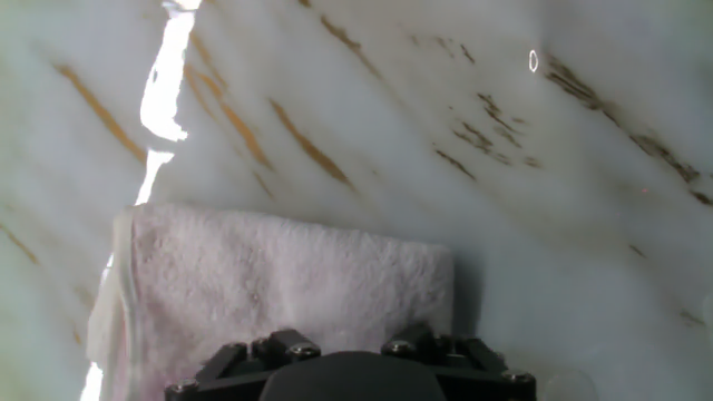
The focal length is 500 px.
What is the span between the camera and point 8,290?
30.7 cm

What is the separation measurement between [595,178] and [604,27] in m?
0.084

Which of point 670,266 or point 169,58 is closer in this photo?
point 670,266

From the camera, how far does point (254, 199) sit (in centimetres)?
29.6

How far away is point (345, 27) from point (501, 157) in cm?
11.8

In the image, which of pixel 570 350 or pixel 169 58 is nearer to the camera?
pixel 570 350

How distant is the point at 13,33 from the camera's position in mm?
320

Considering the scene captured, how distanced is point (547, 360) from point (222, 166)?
0.701 feet

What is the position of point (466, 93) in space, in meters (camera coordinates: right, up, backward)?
(0.061, 0.059, -0.287)

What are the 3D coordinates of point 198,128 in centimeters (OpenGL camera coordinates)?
(-9.7, 4.0, -30.3)

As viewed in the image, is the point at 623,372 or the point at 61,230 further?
the point at 61,230

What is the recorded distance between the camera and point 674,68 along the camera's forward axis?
0.900 ft

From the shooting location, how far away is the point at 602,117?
277mm

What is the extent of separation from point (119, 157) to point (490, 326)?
239 mm

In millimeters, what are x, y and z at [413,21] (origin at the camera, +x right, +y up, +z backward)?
(31, 101, -293)

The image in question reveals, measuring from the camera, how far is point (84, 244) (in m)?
0.304

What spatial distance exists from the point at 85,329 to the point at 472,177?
245 millimetres

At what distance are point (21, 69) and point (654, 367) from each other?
40.9 centimetres

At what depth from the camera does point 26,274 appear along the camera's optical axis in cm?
30.7

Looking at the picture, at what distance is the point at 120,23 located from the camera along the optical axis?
0.312 metres

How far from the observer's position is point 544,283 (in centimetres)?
27.6
